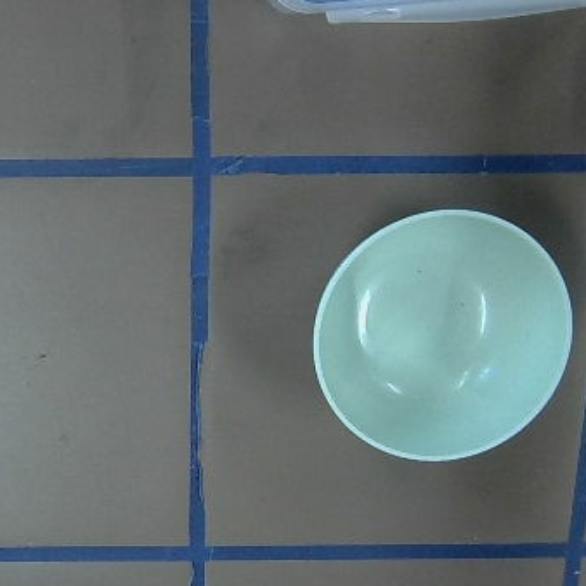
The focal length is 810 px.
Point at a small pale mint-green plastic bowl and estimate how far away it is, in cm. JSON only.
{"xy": [444, 318], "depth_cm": 46.5}
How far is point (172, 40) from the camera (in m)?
0.43
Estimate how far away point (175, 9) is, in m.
0.43
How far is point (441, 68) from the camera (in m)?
0.44
